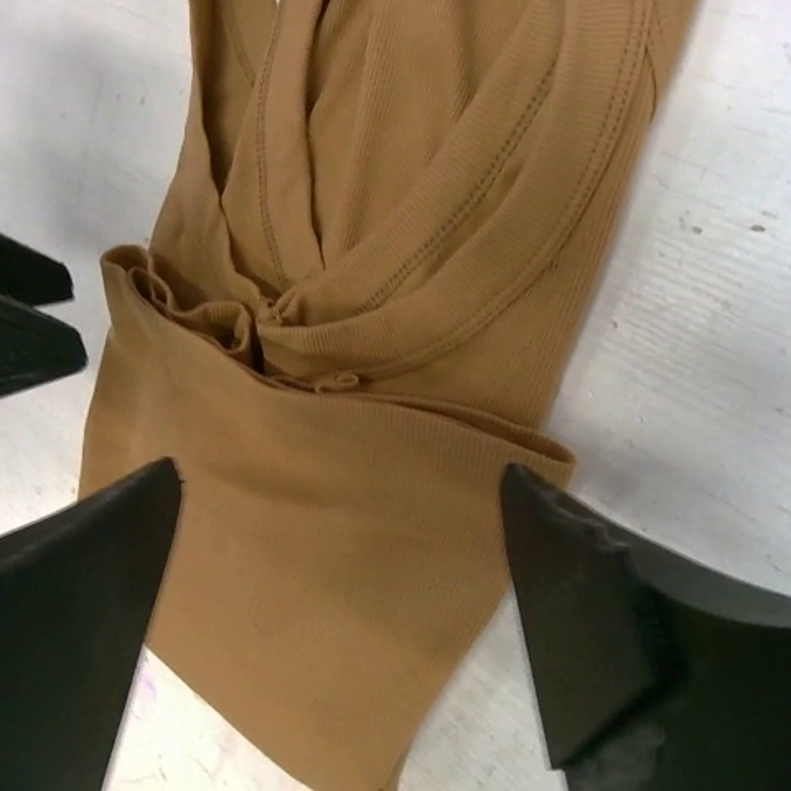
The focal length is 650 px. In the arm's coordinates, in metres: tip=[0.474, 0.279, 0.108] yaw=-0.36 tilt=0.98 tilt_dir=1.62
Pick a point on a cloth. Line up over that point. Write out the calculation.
Cloth: pixel (350, 308)
Going straight down, the gripper lands at: (462, 452)
Error right in the image ~ -0.044 m
Error up in the image ~ 0.050 m
Image right, in the arm's axes = (cos(yaw), sin(yaw)) = (cos(-0.36), sin(-0.36)) = (0.936, -0.352)
Image up, in the arm's axes = (-sin(yaw), cos(yaw)) = (0.352, 0.936)
Move = error right * image right + error up * image up = -0.044 * (0.936, -0.352) + 0.050 * (0.352, 0.936) = (-0.024, 0.062) m
Target = tip + move = (0.474, 0.279) + (-0.024, 0.062) = (0.450, 0.341) m
Length of the move = sqrt((-0.024)**2 + 0.062**2) = 0.066 m
Already lined up (within 0.02 m)? 0.066 >= 0.02, so no
